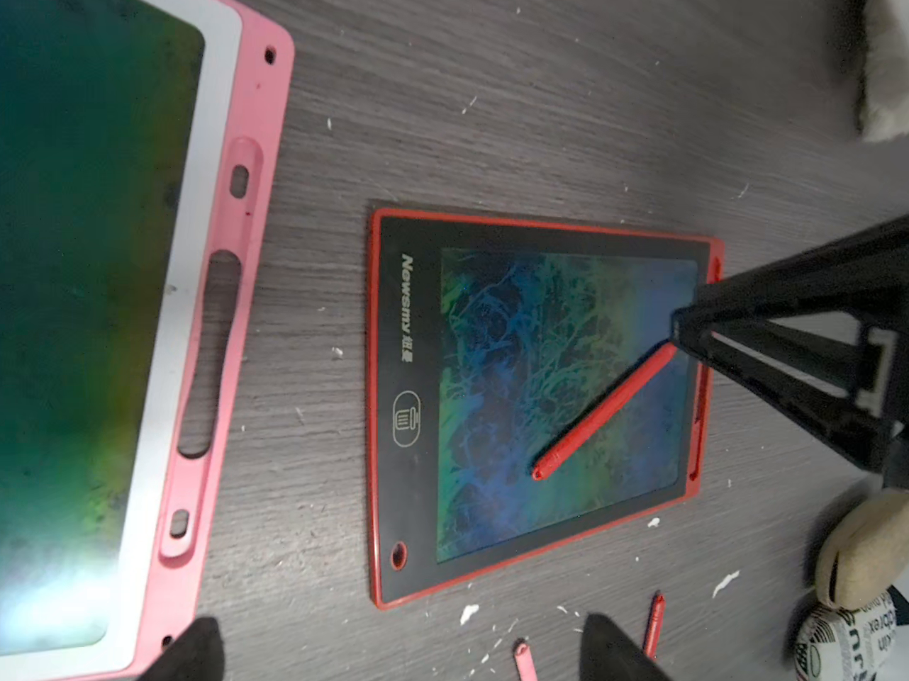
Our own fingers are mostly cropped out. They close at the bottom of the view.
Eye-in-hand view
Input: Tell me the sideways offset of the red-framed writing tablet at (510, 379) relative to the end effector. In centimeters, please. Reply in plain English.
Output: I'd say 5.3cm to the right.
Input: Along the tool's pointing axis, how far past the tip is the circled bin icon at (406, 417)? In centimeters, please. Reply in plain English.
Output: About 9.3cm, forward only.
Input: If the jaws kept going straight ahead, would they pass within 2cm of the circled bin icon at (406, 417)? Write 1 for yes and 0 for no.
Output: 1
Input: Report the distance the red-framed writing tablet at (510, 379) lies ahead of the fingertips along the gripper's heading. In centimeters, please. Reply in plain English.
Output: Around 12.0cm to go.
